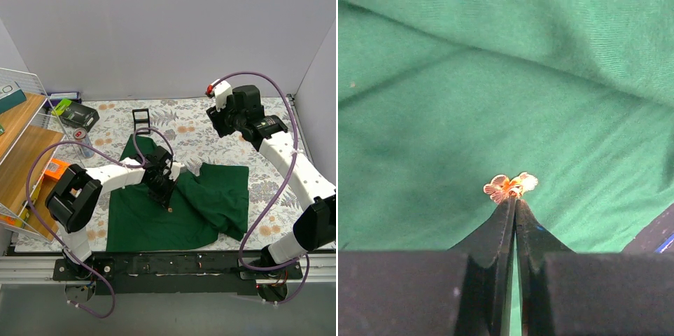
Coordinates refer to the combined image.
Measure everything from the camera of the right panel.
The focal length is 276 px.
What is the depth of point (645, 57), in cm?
10.2
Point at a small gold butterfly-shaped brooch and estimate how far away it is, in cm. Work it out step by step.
Position in the image: (510, 186)
Edge pixels: (486, 193), (536, 178)
Size in pixels = √((536 − 486)² + (193 − 178)²) = 52 px
Actual size ≈ 3.1 cm
Distance from the camera = focal length × actual size ÷ size in pixels = 276 × 3.1 ÷ 52 = 16.5 cm
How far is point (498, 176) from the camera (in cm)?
15.3
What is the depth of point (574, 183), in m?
0.183
